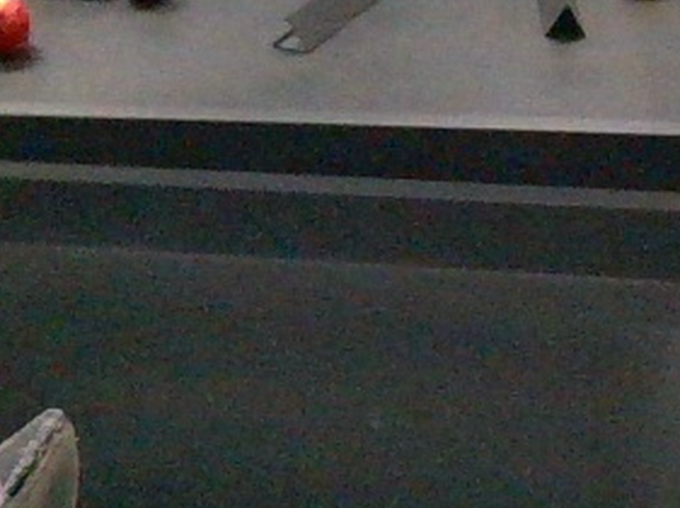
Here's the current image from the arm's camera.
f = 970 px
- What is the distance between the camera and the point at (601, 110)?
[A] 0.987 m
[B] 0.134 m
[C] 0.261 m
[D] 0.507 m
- [A] 0.987 m
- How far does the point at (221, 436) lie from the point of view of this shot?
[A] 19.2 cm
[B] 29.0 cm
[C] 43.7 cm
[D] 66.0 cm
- [D] 66.0 cm
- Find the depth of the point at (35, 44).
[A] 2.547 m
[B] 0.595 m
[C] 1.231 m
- [C] 1.231 m
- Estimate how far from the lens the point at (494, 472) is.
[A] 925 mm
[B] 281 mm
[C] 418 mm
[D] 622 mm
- [D] 622 mm
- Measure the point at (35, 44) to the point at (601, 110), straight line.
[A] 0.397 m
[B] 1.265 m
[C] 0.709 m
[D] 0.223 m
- [C] 0.709 m
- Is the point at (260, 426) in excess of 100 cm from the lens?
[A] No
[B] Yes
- [A] No
